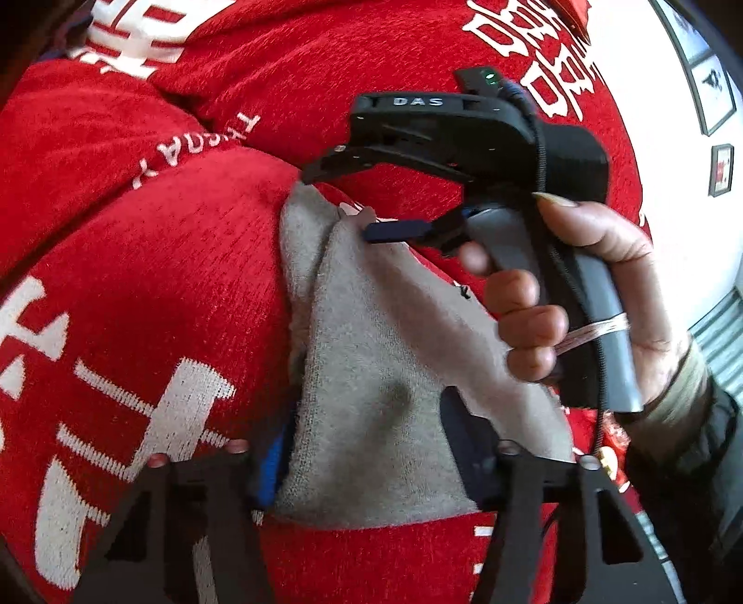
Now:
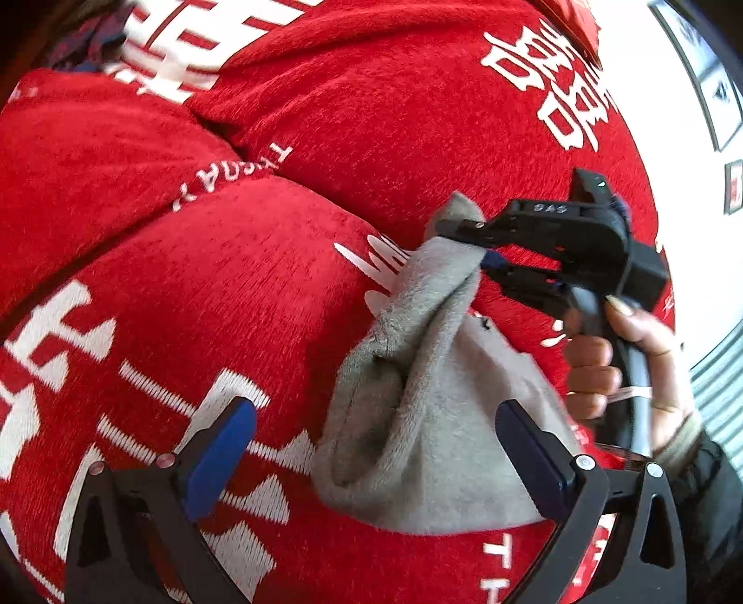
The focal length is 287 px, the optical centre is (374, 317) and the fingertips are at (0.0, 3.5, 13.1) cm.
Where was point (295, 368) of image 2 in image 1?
[261, 349]
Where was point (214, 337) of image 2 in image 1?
[171, 323]
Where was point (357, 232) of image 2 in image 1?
[329, 200]
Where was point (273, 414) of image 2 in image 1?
[240, 405]
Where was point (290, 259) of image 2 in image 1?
[254, 231]
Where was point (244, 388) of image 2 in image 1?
[205, 378]
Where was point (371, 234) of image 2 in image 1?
[344, 202]
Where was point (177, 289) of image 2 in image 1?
[131, 273]
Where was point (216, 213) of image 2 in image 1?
[176, 187]
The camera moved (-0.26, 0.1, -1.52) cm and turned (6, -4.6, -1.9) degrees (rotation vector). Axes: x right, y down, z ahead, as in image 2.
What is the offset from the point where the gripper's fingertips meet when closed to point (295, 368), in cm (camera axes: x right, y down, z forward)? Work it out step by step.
Same point in image 1: (261, 349)
Lens distortion: too large to triangulate
Depth: about 14.2 cm
Right of the camera: about -4.1 cm
Down from the camera: about 2.6 cm
Offset = (right, down, depth) - fingertips = (-4.1, 2.6, 14.2) - (0.0, 3.5, 13.1) = (-4.1, -0.9, 1.1) cm
If I closed now, would that point be between the fingertips? maybe
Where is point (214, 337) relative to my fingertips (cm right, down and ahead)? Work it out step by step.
Same point in image 1: (171, 323)
Lens distortion: too large to triangulate
Depth: about 12.3 cm
Right of the camera: about -7.7 cm
Down from the camera: about 0.9 cm
Offset = (right, down, depth) - fingertips = (-7.7, 0.9, 12.3) - (0.0, 3.5, 13.1) = (-7.7, -2.6, -0.8) cm
If I closed now, would that point be between the fingertips? no
